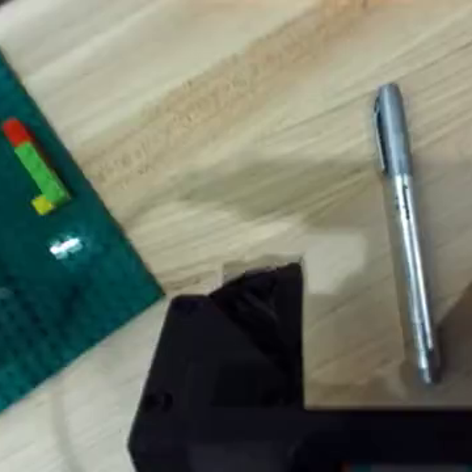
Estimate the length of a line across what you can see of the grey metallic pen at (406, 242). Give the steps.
Physical size ≈ 14.0 cm
Edge pixels: (384, 86), (426, 383)
Size in the image = √((426 - 384)² + (383 - 86)²) = 300 px
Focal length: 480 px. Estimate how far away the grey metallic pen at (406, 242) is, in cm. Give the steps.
Distance from the camera = focal length × physical size / size in the image = 480 × 14.0 / 300 = 22.4 cm
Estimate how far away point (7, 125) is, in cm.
22.9
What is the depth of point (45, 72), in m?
0.25
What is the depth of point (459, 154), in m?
0.23
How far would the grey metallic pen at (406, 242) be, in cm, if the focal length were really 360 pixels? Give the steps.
Distance from the camera = focal length × physical size / size in the image = 360 × 14.0 / 300 = 16.8 cm
